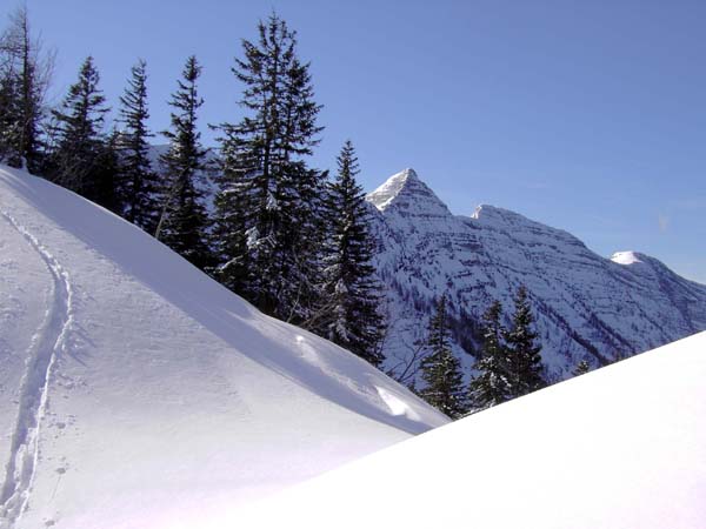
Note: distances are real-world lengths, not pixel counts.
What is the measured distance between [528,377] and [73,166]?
25.4 meters

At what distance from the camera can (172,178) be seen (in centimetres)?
2212

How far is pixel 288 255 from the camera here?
17875 mm

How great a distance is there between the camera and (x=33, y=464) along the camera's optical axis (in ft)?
11.9

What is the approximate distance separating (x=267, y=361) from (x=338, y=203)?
1426cm

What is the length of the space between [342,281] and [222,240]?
18.2 feet

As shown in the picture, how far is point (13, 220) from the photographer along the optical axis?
7625mm

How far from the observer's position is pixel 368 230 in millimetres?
21391

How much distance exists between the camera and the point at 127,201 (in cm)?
2481

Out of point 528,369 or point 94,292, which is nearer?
point 94,292

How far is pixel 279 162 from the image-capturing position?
1806 centimetres

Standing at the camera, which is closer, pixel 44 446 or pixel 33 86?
pixel 44 446

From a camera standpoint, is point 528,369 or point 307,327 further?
point 528,369

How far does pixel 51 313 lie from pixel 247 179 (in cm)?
1317

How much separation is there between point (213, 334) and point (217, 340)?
19 centimetres

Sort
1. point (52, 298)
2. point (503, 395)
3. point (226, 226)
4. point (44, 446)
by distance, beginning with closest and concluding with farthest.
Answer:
point (44, 446), point (52, 298), point (226, 226), point (503, 395)

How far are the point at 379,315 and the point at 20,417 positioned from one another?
1618cm

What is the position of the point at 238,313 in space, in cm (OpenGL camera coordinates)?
(-239, -102, -904)

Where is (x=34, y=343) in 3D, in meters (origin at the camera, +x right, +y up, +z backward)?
(-3.81, -0.95, -5.19)

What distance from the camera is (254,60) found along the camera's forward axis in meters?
18.3

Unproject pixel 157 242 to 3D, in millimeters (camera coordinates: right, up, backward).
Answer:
(-4699, 522, -10398)

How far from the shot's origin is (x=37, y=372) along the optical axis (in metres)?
4.80

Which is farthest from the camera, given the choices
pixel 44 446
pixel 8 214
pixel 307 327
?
pixel 307 327
